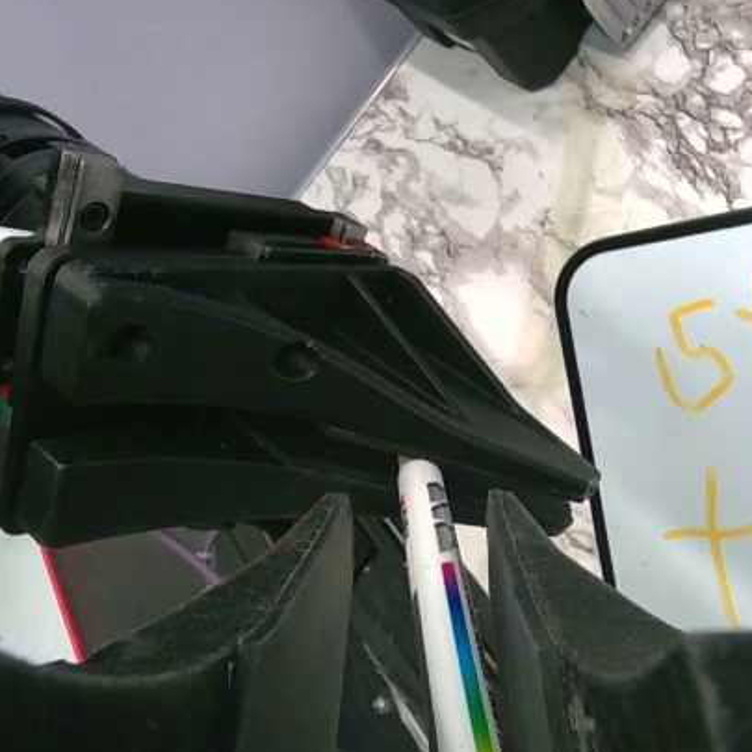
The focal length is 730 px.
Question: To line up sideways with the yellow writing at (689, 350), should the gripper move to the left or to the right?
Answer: Right

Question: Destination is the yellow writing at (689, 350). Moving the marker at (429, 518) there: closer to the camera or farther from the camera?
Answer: Farther

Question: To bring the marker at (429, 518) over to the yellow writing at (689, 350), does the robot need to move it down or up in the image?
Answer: Up

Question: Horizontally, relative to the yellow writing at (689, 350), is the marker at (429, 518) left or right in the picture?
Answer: Left

